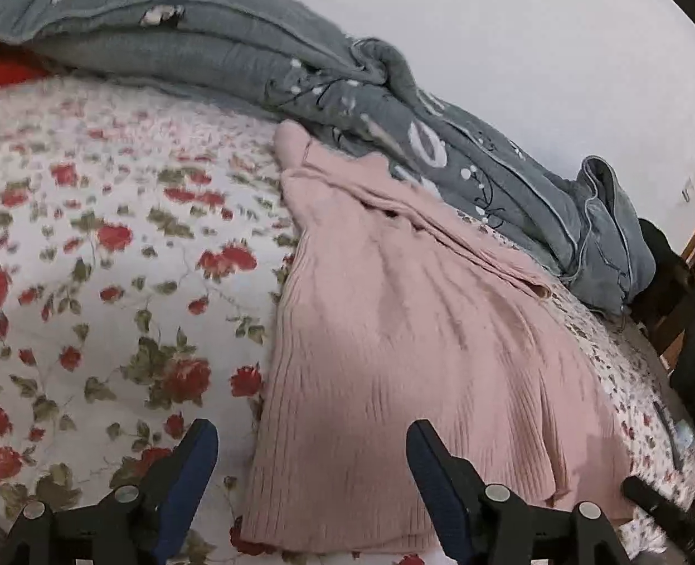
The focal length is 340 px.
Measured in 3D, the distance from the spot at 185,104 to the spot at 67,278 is 45.2 centimetres.
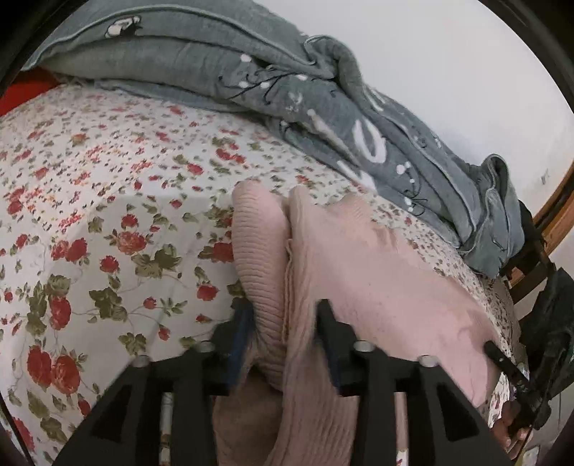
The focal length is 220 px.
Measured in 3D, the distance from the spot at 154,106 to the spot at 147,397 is 40.3 centimetres.
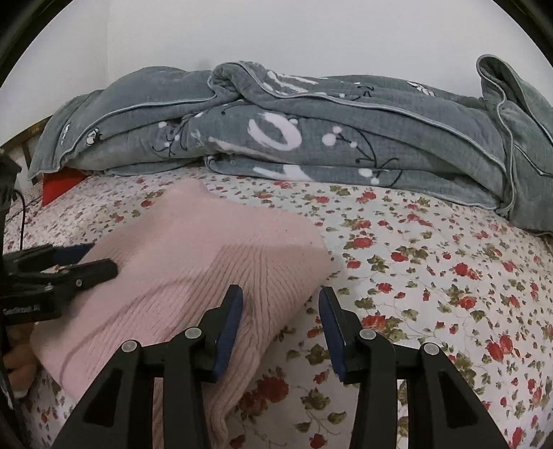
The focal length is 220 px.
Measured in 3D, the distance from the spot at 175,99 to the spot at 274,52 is 36.3 centimetres.
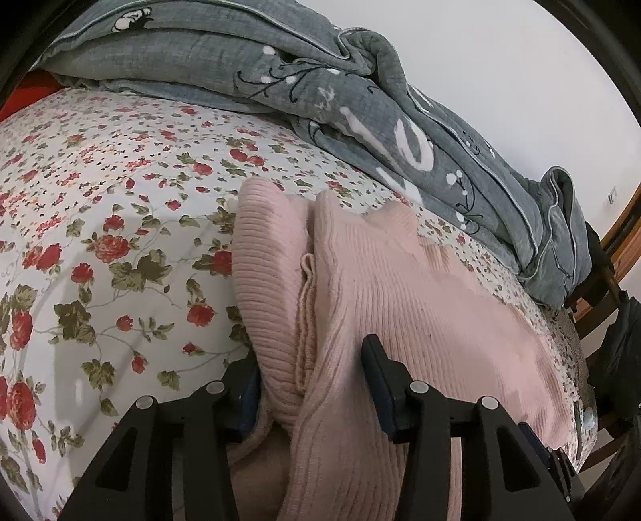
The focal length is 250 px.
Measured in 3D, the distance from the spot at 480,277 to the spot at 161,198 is 42.2 centimetres.
